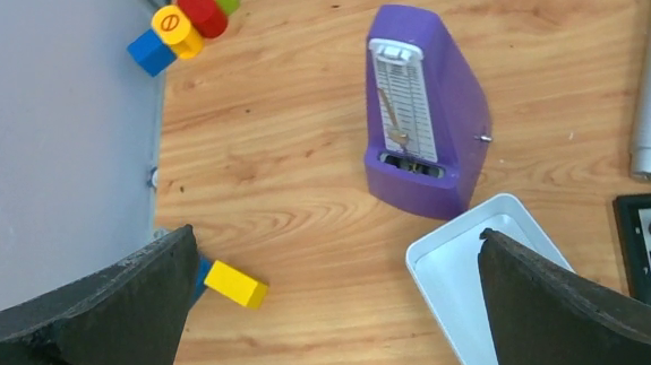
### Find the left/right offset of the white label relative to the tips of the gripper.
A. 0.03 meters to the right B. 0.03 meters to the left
A

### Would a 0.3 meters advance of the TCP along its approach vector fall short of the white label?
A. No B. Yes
A

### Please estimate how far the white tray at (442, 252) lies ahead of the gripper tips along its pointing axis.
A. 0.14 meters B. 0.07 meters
A

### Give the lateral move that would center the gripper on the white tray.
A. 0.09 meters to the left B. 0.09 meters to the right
B

